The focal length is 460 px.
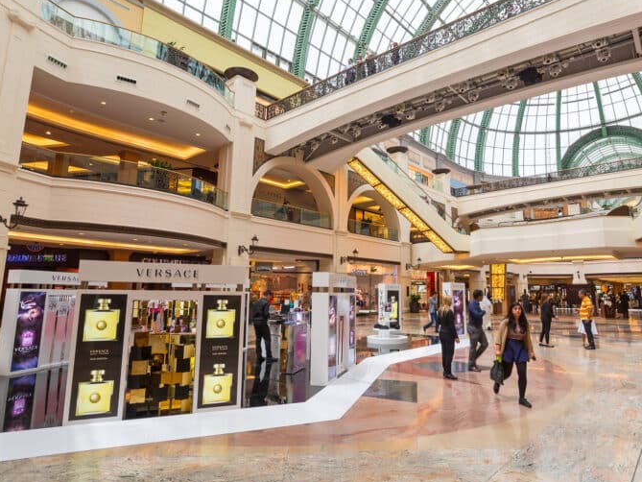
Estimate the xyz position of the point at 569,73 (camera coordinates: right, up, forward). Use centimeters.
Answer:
(813, 548, 1381)

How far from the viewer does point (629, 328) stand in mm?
18217

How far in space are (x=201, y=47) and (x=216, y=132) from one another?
6.53 metres

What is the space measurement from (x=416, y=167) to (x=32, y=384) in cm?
3423

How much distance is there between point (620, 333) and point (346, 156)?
1410 cm

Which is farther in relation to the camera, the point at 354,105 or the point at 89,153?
the point at 89,153

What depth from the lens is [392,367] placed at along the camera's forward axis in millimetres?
10003

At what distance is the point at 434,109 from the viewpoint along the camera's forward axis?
57.9ft

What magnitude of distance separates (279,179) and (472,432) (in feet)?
81.7

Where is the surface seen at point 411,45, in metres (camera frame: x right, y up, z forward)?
(3.29, 7.10, 15.97)

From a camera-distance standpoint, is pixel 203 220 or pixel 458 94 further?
pixel 203 220

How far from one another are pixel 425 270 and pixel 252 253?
15.3 meters

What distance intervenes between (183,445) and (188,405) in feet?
6.21

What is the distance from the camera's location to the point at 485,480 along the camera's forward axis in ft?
12.5

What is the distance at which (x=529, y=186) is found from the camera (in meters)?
34.5

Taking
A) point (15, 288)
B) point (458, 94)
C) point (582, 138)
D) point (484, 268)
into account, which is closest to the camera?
point (15, 288)

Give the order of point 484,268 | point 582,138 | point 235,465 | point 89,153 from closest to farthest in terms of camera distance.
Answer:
point 235,465 < point 89,153 < point 484,268 < point 582,138

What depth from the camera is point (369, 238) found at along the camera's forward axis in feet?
95.1

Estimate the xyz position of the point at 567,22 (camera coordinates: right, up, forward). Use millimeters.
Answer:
(6741, 5977, 11453)

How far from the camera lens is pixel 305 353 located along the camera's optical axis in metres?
11.5

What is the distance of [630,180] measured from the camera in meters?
29.6

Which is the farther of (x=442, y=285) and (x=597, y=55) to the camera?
(x=442, y=285)

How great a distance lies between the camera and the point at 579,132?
1881 inches
